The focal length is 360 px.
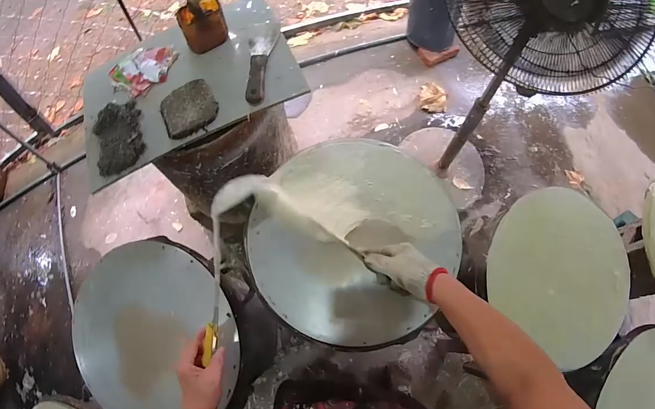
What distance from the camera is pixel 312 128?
64.16 inches

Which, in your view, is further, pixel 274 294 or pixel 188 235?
pixel 188 235

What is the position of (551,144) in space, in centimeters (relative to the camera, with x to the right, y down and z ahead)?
(122.7, -32.6, 165.9)

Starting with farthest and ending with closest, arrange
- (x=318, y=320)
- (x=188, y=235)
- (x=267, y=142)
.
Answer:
(x=188, y=235), (x=267, y=142), (x=318, y=320)

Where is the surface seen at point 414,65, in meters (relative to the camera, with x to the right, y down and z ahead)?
(0.463, -0.757, 1.794)

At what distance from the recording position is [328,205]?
25.55 inches

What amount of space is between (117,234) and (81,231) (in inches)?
8.54

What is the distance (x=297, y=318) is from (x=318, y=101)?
1.293 metres

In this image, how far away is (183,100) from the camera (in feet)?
2.060

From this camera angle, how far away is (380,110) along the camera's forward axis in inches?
66.31

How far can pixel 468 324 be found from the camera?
0.416 metres

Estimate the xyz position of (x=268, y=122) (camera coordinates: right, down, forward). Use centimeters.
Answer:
(-12.8, -17.4, 74.2)

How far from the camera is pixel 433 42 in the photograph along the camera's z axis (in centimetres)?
169.2

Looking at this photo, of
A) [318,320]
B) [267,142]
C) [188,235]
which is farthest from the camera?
[188,235]

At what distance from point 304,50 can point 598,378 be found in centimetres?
191.7

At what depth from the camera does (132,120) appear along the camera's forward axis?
0.601 m

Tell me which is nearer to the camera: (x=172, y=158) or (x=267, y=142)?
(x=172, y=158)

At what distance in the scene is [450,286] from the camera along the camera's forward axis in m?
0.472

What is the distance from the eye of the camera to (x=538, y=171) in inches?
62.92

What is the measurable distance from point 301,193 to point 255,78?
235 millimetres

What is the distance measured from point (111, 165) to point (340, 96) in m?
1.306

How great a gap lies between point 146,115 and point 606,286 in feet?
3.409

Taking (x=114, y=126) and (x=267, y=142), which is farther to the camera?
(x=267, y=142)
